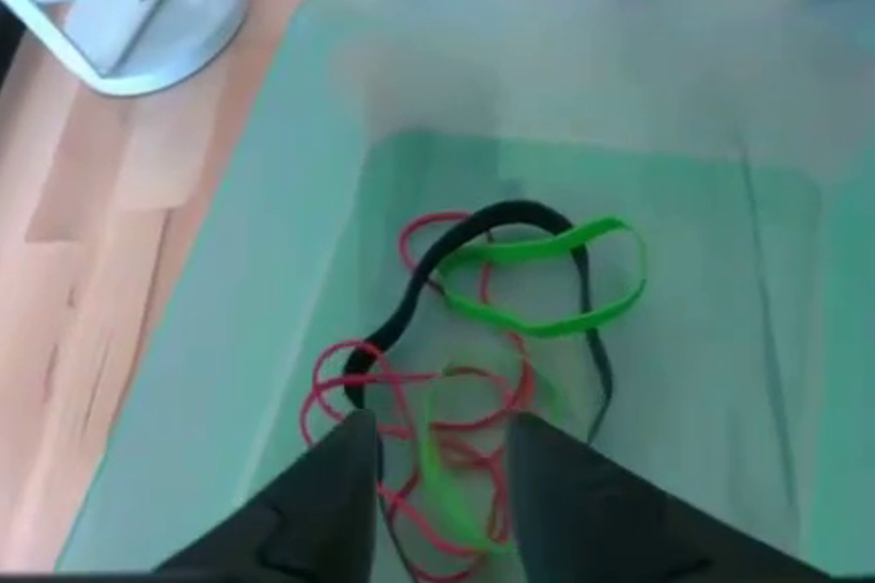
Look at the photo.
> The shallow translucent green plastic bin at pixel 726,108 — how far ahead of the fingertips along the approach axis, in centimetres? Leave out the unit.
12.9
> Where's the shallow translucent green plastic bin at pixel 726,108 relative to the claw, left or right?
right
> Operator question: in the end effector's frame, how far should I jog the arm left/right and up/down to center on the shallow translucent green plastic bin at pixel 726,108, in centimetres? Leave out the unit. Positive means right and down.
(10.2, -5.0)
